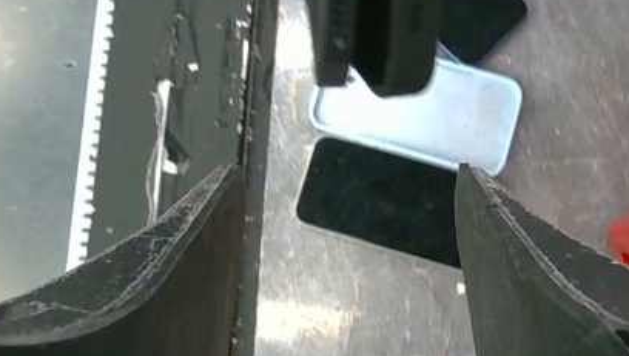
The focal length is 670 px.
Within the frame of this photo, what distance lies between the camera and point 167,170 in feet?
1.729

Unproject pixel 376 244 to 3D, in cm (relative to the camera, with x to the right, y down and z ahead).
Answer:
(4.7, 4.7, 49.3)

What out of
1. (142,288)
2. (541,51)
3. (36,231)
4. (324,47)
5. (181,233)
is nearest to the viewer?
(142,288)

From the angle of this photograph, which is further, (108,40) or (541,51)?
(108,40)

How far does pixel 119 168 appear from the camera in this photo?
1.745 feet

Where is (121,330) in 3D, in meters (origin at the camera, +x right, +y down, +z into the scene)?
(-0.020, 0.016, 0.073)

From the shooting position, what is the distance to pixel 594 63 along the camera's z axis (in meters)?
0.484

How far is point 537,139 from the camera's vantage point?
19.21 inches

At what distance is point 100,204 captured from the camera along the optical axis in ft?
1.747

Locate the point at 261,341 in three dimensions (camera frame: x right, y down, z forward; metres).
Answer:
(-0.038, 0.119, 0.512)

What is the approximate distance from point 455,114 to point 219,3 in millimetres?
208

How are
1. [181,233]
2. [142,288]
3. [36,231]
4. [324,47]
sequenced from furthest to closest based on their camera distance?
[36,231], [324,47], [181,233], [142,288]

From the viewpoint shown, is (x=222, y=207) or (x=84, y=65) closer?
(x=222, y=207)

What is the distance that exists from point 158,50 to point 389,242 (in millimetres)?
238

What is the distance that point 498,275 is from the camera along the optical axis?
10.3cm

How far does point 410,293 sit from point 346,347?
6.2 centimetres

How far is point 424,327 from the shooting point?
1.621 ft

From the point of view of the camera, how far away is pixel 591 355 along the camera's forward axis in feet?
0.210

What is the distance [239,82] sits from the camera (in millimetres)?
525

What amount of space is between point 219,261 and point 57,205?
1.501ft

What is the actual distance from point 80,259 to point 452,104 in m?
0.309

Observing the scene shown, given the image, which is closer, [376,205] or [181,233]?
[181,233]

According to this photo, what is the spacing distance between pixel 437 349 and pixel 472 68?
0.208 m
